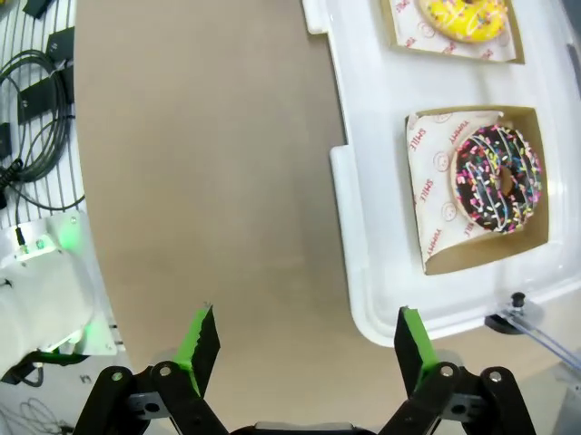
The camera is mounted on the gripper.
### Distance, the yellow donut near (467, 16) to the surface at (504, 379)?
[A] 60.0 centimetres
[B] 122.9 centimetres
[C] 29.3 centimetres
[D] 14.3 centimetres
C

### Depth of the yellow donut near (467, 16) from the viewer?
[A] 39.8 centimetres
[B] 22.5 centimetres
[C] 12.7 centimetres
[D] 70.6 centimetres
B

### Give the range difference of the surface at (320, 172) relative to the surface at (502, 406).
[A] 79.4 centimetres
[B] 21.5 centimetres
[C] 41.3 centimetres
[D] 11.2 centimetres
B

### Find the depth of the surface at (231, 413).
[A] 21.9 centimetres
[B] 14.8 centimetres
[C] 48.0 centimetres
[D] 32.4 centimetres
D

### How far is the surface at (320, 30) from me, looking through this camera?
[A] 24.0 centimetres
[B] 93.6 centimetres
[C] 59.5 centimetres
[D] 37.8 centimetres
A

### What is the direct line distance between the surface at (265, 138) and the surface at (327, 94)?
[A] 4.2 centimetres
[B] 6.7 centimetres
B

